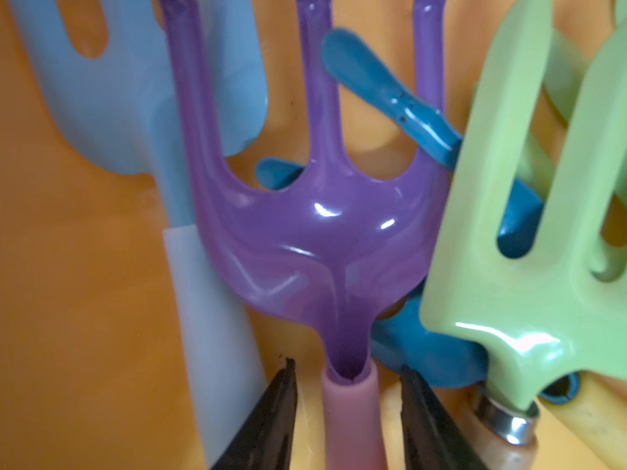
Comparing the point at [146, 301] and the point at [514, 223], the more distant object is the point at [146, 301].
Comparing the point at [450, 332] and the point at [243, 319], the more distant object is the point at [243, 319].
By my estimate, the point at [344, 385] is 79 mm from the camera.
As the crow flies, the point at [146, 301] to the point at [47, 238] is 30 mm.
The point at [344, 385] lies at a distance from the point at [114, 160] of about 93 mm.
The estimated depth of the point at [47, 238] from the camera is 82 mm.
The range from the camera to the point at [114, 160] is 91 mm.
